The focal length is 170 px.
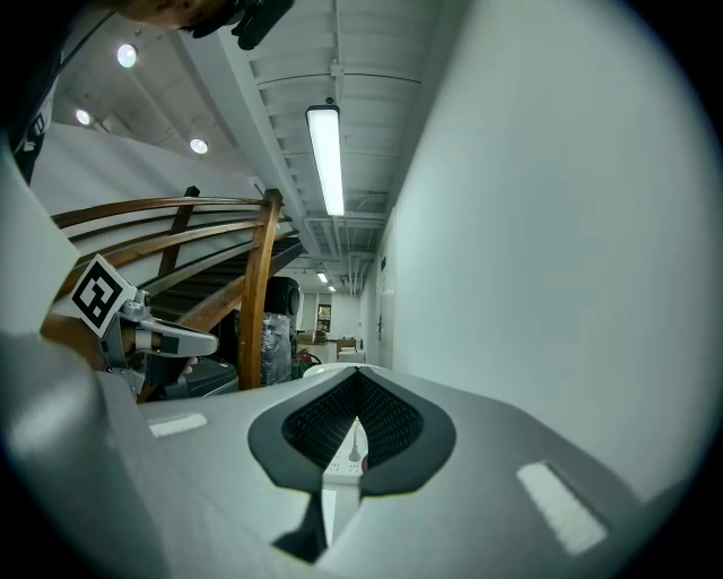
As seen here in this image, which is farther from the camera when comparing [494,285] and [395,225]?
[395,225]

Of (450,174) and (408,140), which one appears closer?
(450,174)

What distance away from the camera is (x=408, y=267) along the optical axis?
1091mm

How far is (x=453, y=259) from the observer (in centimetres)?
56.9

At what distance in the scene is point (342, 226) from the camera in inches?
87.04

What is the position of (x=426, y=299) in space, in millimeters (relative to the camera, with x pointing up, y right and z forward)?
(-61, 325, 794)

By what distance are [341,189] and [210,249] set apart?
7.276 feet

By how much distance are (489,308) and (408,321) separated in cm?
68.5

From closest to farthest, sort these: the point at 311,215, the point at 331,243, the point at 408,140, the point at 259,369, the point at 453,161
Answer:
1. the point at 453,161
2. the point at 408,140
3. the point at 259,369
4. the point at 311,215
5. the point at 331,243

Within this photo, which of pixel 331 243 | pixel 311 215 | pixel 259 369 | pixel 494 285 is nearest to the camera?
pixel 494 285

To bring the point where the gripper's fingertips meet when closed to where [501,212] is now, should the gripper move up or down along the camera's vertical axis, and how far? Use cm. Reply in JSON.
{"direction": "up", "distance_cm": 23.7}

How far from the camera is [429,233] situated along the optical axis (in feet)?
2.524

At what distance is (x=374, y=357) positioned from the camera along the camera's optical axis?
2472 mm

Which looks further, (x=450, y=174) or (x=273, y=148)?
(x=273, y=148)

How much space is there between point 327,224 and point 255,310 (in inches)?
55.67

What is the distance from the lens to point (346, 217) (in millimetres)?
2007

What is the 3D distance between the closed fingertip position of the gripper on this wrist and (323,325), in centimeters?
423.6

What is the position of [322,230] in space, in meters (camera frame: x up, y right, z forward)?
(0.896, -0.580, 2.626)

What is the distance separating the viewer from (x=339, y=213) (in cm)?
174.7

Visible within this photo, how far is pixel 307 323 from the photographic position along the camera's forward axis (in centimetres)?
411.1

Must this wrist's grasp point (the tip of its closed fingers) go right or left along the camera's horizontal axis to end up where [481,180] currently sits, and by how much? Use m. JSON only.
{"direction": "right", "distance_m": 0.361}

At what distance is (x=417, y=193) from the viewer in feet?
3.012

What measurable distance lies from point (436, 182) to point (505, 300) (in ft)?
1.975

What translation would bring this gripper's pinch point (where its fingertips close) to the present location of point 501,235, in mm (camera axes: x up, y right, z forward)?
(178, 356, 236)

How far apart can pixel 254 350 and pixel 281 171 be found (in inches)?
63.17

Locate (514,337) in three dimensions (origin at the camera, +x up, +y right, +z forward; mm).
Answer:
(-112, 341, 292)

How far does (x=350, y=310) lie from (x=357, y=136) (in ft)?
11.947
